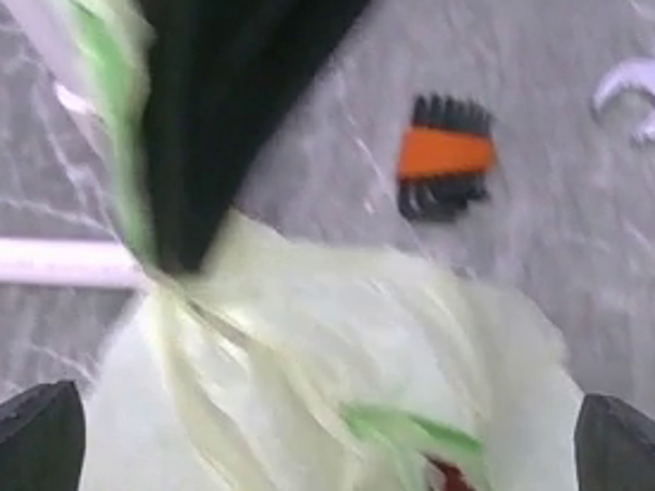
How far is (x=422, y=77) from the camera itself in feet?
1.909

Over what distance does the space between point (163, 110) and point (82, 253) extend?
1.237 feet

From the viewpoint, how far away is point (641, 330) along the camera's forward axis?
0.475 metres

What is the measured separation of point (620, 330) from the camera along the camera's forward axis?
0.478 m

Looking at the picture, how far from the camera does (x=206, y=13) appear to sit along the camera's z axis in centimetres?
18.2

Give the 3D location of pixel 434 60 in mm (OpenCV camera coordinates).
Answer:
(61, -104, 586)

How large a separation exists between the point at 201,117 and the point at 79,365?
38.1cm

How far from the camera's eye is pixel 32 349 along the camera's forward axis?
56.2cm

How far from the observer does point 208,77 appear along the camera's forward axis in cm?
19.1

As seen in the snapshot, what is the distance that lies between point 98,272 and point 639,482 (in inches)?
18.17

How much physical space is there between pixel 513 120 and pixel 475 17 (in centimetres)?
7.7

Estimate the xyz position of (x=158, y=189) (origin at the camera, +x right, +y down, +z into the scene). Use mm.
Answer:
(-32, -10, 198)

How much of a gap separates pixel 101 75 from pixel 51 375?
399 millimetres

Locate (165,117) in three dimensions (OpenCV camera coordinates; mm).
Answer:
(-29, -23, 189)

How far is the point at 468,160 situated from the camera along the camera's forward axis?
0.536 m

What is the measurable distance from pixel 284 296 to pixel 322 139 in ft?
1.181

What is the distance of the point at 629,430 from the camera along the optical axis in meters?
0.122

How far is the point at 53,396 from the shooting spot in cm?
13.9
